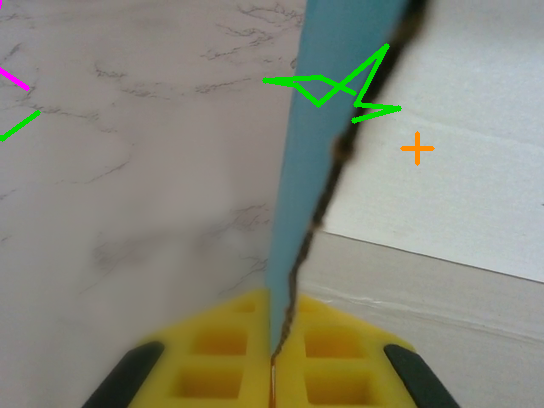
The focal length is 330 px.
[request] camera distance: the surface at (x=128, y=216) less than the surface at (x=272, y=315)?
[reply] no
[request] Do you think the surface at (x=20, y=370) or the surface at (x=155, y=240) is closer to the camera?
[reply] the surface at (x=20, y=370)
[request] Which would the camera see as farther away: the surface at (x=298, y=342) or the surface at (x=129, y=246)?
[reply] the surface at (x=129, y=246)
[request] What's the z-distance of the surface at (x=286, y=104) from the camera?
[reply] 17.3 cm
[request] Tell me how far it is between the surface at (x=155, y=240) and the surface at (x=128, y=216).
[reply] 1.5 cm
